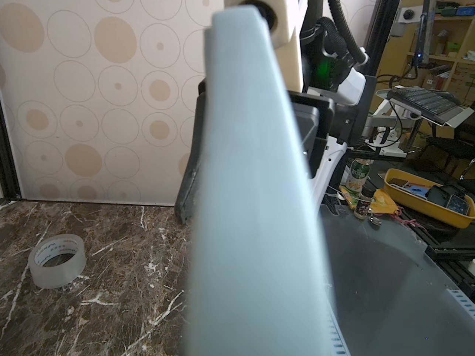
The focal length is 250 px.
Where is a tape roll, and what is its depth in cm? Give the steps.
Location: (49, 277)
Edges: (52, 236), (62, 285)
Apparent size = √((62 - 52)² + (285 - 236)²) = 50 px
True size ≈ 10.4 cm
Distance = focal length × true size / apparent size = 250 × 10.4 / 50 = 52.0 cm
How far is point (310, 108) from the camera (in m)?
0.163
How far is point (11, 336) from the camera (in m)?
0.419
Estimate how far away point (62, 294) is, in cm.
49.0
